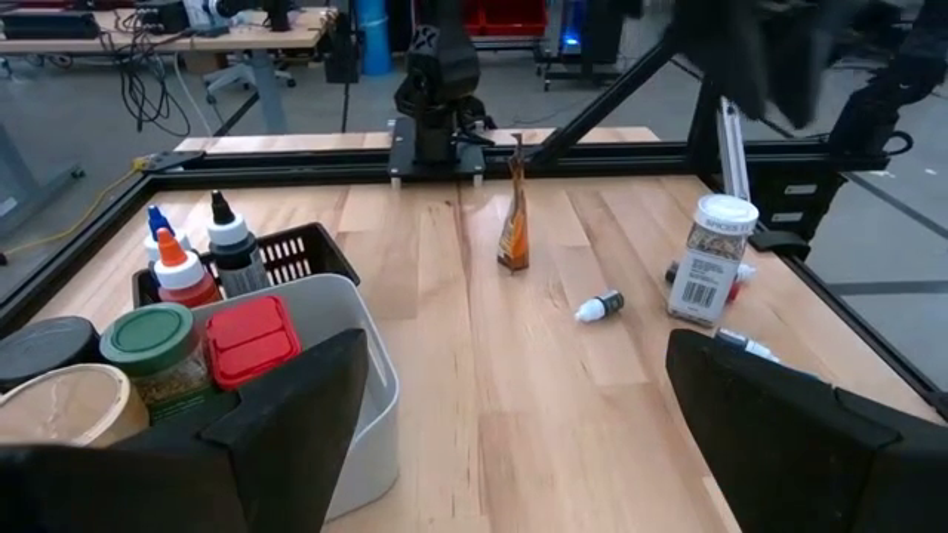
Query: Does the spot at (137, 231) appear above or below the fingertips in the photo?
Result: above
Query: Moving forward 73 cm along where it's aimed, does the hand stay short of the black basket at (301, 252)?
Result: no
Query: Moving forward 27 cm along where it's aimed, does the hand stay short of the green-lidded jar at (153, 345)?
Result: no
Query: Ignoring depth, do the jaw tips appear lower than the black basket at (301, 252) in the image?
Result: yes
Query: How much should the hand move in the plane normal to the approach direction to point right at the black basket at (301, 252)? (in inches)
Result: left: 6.9 in, down: 3.2 in
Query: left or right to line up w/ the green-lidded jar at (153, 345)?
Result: left
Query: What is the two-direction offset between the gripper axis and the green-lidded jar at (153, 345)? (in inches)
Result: left: 6.9 in, down: 2.5 in
